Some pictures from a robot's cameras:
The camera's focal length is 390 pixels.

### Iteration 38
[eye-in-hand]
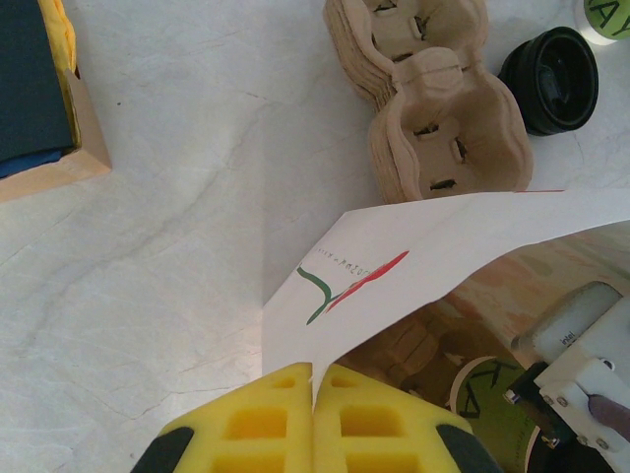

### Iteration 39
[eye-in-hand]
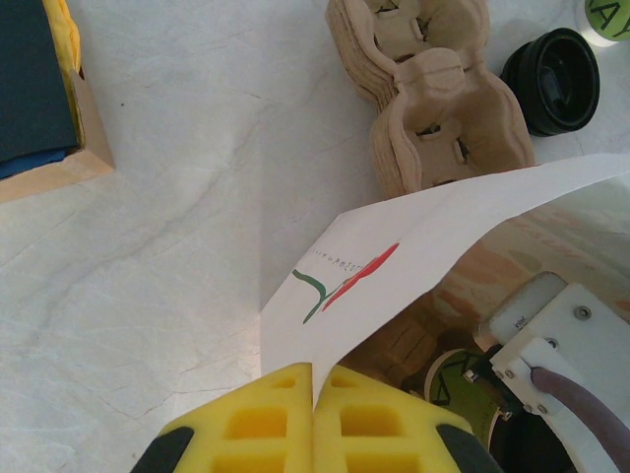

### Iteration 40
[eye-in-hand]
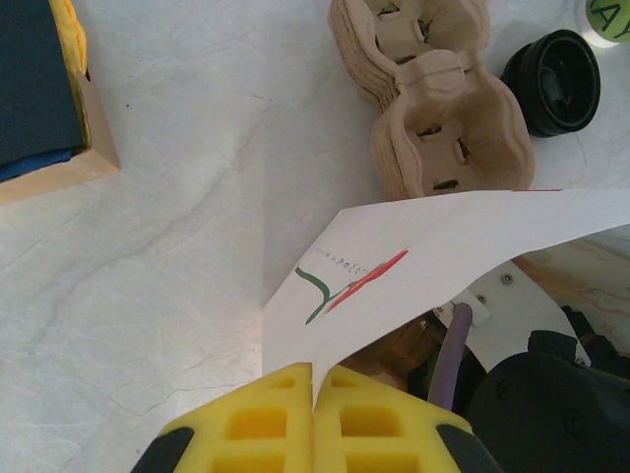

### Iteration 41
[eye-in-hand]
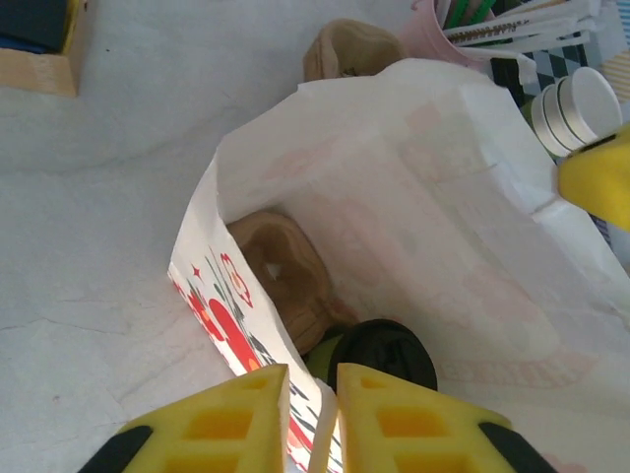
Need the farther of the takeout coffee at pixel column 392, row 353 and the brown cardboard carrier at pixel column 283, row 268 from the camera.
the brown cardboard carrier
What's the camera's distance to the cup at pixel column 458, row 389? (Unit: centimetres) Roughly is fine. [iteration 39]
around 25 cm
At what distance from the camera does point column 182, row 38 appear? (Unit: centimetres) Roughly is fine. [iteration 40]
around 34 cm
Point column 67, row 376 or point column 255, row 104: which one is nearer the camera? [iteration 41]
point column 67, row 376
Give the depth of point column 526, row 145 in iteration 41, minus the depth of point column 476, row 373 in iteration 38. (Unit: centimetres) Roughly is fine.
-11 cm
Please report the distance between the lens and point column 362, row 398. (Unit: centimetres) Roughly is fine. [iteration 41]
around 7 cm
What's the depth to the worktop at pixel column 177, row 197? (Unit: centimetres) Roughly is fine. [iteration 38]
around 32 cm
